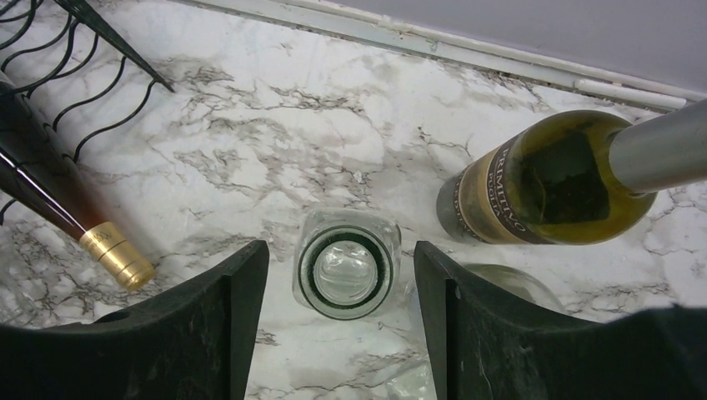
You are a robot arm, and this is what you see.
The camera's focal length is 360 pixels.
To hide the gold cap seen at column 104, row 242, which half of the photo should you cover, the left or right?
left
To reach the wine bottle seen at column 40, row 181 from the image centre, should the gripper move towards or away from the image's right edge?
away from
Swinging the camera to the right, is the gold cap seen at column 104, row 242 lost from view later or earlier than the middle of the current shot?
earlier
